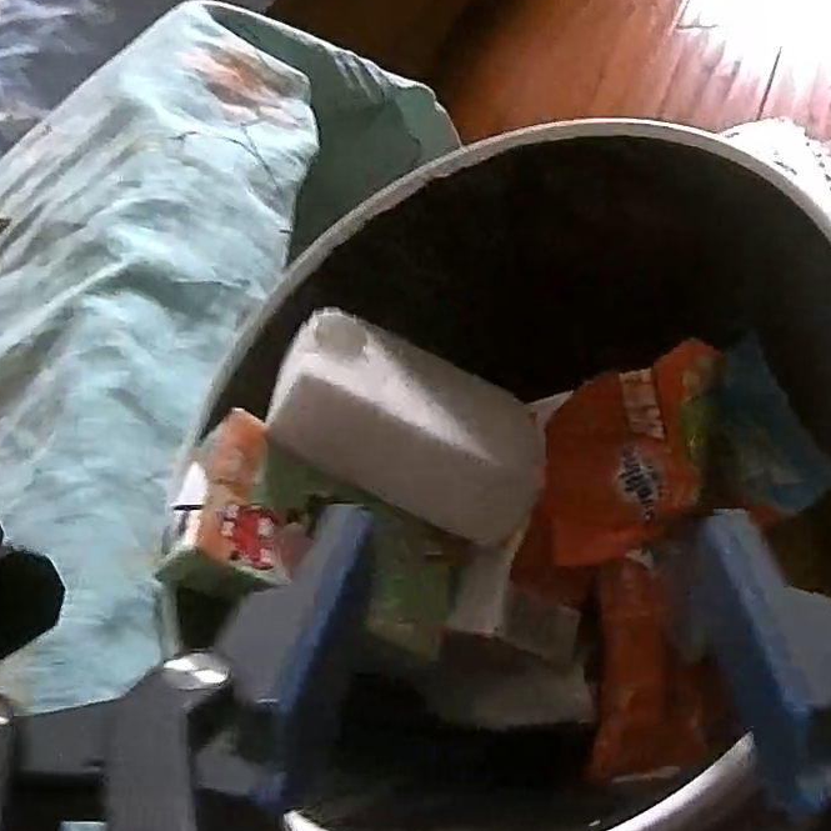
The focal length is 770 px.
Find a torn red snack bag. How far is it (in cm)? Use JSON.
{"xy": [627, 439], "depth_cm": 22.5}
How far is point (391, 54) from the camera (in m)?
1.027
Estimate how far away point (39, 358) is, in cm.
22.2
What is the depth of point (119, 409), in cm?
20.4
